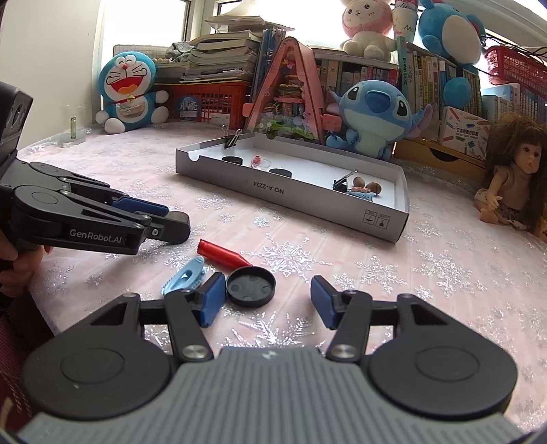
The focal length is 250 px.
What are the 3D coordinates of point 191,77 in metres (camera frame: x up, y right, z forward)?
(0.390, -0.220, 0.603)

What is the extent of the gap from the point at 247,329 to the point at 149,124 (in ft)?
2.330

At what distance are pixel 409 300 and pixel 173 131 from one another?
63.4cm

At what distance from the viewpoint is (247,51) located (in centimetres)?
53.3

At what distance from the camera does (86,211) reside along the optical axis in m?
0.120

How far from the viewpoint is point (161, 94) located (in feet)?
2.065

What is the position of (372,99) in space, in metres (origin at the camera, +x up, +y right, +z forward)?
(0.212, 0.182, 0.396)

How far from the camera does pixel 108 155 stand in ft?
1.312

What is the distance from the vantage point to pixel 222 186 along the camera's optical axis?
0.307 m

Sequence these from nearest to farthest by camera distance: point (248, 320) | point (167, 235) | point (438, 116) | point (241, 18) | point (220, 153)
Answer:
point (248, 320)
point (167, 235)
point (220, 153)
point (438, 116)
point (241, 18)

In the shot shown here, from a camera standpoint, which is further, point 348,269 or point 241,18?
point 241,18

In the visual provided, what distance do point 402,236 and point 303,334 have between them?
17.8 cm

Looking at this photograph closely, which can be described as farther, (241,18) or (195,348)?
(241,18)

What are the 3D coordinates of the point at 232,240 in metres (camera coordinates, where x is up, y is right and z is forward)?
(-0.020, -0.032, 0.215)

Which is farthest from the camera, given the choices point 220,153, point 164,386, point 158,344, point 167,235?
point 220,153

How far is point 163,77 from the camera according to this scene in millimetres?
627

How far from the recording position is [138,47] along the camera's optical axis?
0.605 meters

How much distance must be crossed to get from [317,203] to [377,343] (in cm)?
15.7

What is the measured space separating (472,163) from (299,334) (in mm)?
554

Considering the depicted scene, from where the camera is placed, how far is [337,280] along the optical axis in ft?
0.612

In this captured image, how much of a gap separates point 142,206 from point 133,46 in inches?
29.19

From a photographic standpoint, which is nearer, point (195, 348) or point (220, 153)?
point (195, 348)

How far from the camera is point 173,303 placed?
0.269ft
